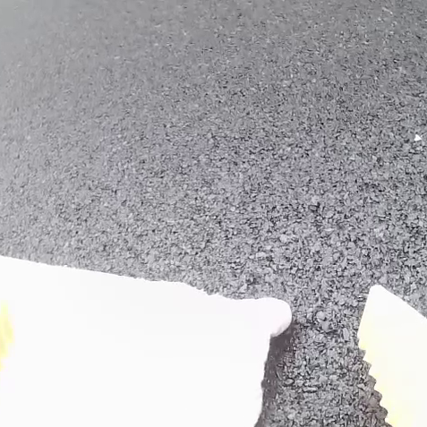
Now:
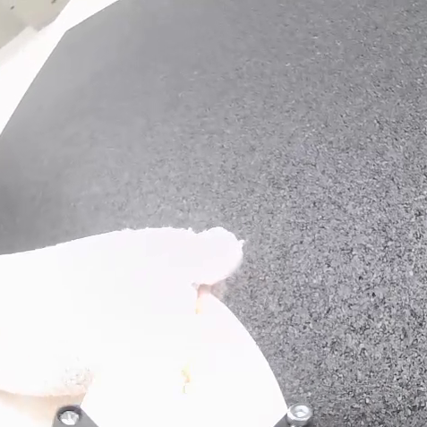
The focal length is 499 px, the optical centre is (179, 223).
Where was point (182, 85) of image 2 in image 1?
[1, 79]
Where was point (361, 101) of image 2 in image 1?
[195, 107]
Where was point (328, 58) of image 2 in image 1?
[167, 51]
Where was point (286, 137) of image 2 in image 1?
[90, 150]
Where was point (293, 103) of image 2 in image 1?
[108, 106]
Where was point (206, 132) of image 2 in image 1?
[6, 138]
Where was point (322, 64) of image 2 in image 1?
[158, 57]
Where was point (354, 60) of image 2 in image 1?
[200, 54]
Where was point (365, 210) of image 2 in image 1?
[173, 265]
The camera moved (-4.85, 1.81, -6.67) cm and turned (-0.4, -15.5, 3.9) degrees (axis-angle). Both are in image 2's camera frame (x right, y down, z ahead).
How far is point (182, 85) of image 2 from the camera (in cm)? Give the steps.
Match in image 1: (1, 79)
Lens distortion: too large to triangulate
Depth by eye ≈ 42.2 cm
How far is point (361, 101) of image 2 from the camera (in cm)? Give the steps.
Match in image 1: (195, 107)
Lens distortion: too large to triangulate
Depth by eye ≈ 27.0 cm
